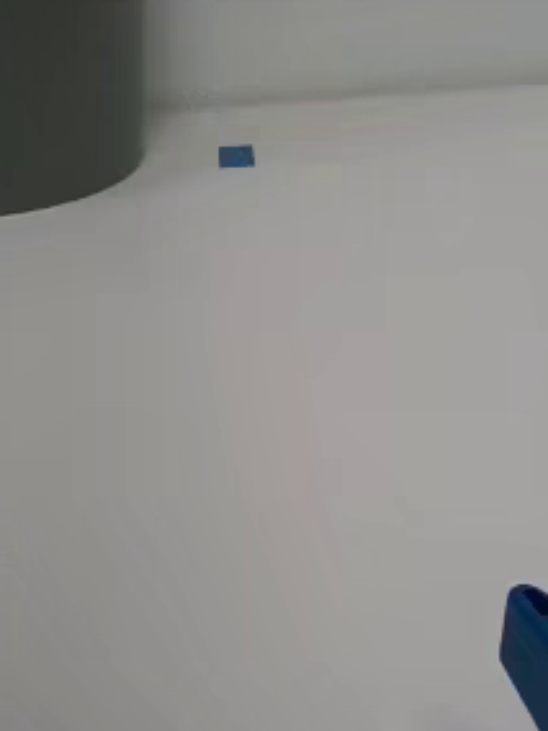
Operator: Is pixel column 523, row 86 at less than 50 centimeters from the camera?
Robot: No.
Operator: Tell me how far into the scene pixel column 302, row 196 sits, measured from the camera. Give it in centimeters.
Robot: 48.6 centimeters.
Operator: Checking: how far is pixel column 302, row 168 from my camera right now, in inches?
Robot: 20.5 inches.
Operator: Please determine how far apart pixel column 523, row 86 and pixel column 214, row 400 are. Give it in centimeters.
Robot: 41.6 centimeters.
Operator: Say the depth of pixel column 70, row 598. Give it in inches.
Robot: 9.5 inches.
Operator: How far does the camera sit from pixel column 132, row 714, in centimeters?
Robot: 21.1 centimeters.
